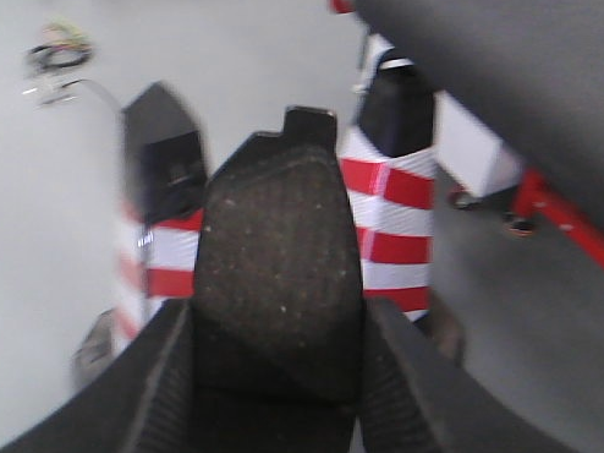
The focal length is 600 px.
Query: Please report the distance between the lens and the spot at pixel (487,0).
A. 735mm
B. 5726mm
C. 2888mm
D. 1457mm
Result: A
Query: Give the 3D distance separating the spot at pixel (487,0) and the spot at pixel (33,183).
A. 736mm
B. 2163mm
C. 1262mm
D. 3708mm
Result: C
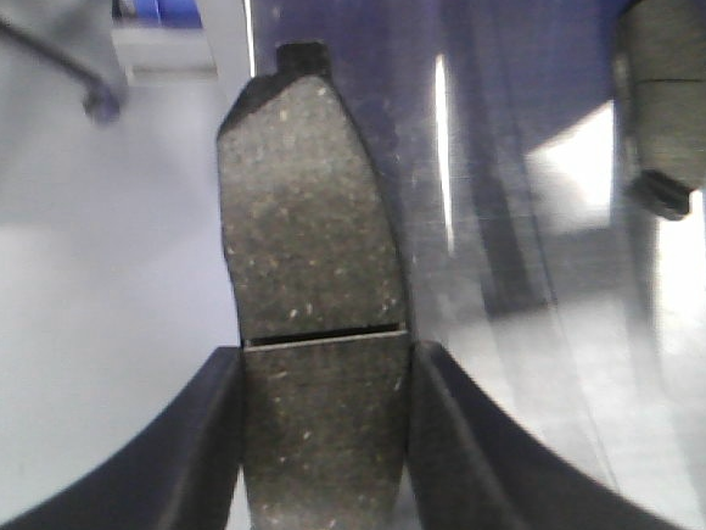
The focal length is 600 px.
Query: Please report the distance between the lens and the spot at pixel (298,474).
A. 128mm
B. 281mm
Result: A
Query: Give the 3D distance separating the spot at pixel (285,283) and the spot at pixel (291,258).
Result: 5mm
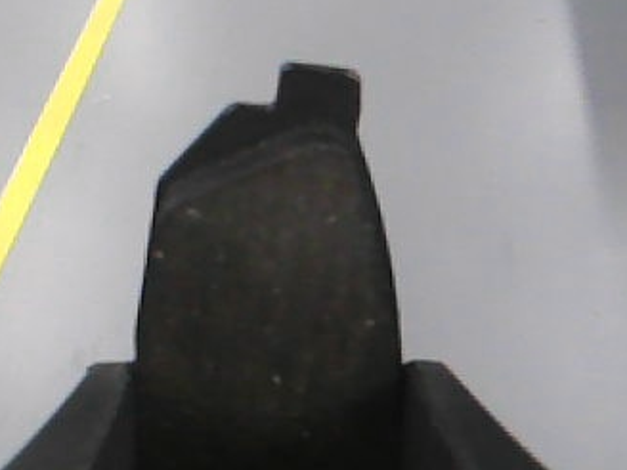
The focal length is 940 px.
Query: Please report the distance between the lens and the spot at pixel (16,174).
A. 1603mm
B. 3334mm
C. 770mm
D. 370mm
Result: A
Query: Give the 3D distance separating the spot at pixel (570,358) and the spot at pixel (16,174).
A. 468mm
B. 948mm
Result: B
